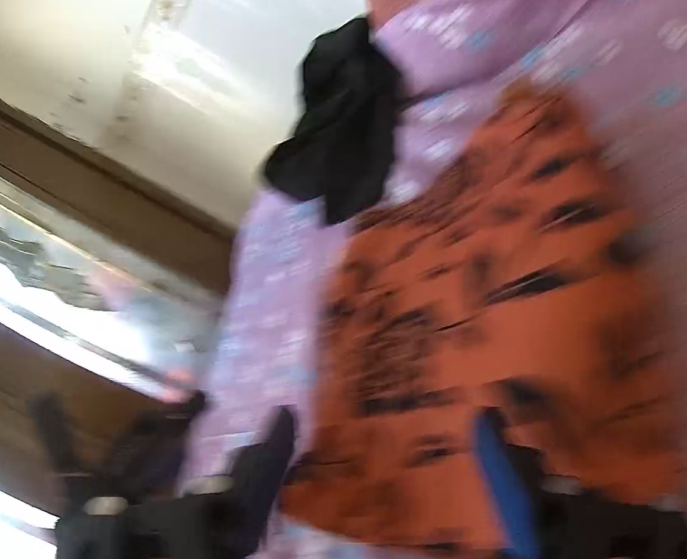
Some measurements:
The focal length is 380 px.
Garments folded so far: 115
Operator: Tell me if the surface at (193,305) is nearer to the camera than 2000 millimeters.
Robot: yes
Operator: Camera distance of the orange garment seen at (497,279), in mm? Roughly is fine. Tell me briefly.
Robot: 174 millimeters, roughly.
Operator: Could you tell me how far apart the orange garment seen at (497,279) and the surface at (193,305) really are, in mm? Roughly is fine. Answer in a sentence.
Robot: It's about 1024 millimeters.
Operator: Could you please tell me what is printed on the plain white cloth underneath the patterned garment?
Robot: The cloth underneath is actually purple rather than plain white, and it has small light blue and white shapes on it.
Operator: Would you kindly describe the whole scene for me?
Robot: A piece of orange fabric with dark markings lies on a light purple patterned cloth, with a crumpled black cloth next to it. Dark gripper fingers reach in from the bottom edge, one of them with a blue surface. To the left are a pale surface, brown bands and some bright areas, and the picture is tilted and somewhat blurry.
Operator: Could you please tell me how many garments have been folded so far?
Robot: 115 garments
